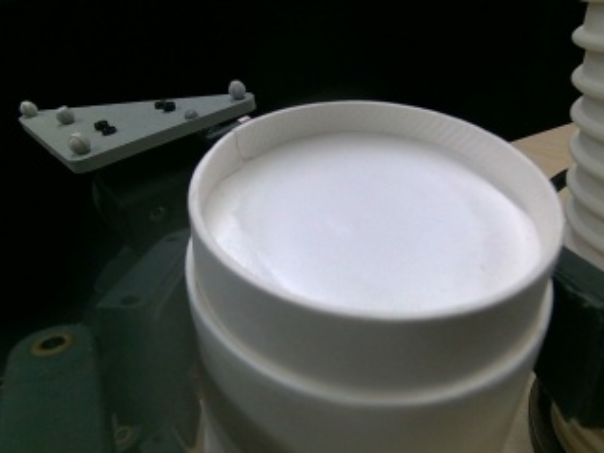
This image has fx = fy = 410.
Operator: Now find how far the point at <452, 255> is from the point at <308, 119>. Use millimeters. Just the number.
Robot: 44
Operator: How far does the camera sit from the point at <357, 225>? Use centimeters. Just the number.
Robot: 7.6
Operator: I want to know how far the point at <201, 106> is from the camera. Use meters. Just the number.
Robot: 0.146
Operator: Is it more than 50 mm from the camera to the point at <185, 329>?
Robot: yep
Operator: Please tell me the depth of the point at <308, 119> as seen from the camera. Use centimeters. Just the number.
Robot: 9.3
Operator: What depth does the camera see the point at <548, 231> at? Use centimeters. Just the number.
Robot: 7.1
